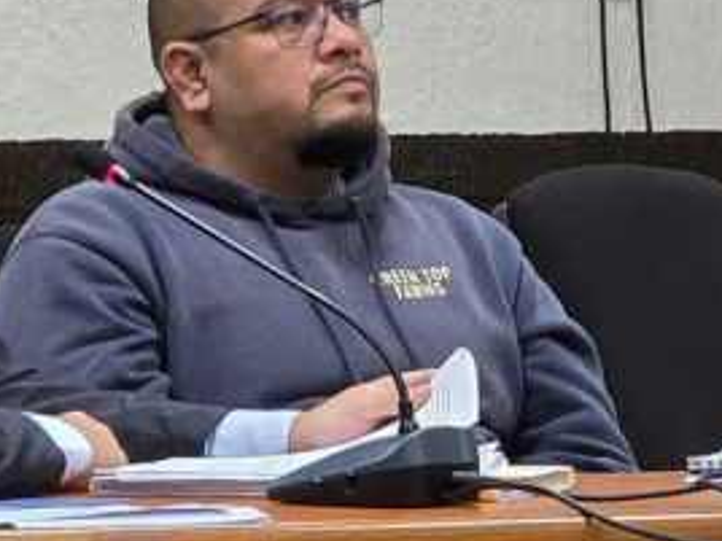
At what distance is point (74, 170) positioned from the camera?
7.49 metres

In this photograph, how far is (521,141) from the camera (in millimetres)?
7987

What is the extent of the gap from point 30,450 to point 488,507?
570 mm

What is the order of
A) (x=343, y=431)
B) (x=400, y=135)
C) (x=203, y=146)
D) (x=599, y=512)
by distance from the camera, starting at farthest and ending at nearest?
(x=400, y=135) > (x=203, y=146) > (x=343, y=431) > (x=599, y=512)

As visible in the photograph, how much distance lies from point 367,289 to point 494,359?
144 mm

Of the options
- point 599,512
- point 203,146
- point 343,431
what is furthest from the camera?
point 203,146

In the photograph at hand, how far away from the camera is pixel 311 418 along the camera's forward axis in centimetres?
521

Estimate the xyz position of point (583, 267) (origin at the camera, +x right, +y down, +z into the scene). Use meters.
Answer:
(0.23, 0.00, 6.25)

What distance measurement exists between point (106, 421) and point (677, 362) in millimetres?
1035

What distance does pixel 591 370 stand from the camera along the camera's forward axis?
19.9 ft

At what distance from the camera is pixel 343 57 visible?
20.0ft

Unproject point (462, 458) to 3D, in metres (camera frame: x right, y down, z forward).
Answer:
(0.07, 0.13, 4.19)

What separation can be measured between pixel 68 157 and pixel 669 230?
1.38 m

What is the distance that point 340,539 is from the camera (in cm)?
383

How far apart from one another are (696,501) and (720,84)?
159 inches

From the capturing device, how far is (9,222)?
7500mm

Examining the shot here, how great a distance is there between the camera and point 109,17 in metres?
7.55

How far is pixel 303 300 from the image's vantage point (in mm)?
5855

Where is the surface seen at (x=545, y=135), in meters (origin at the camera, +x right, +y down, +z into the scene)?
(0.25, -0.18, 8.04)

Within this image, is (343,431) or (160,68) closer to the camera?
(343,431)

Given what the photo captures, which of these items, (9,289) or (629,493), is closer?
(629,493)

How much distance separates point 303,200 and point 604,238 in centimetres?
35

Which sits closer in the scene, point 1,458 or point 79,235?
point 1,458
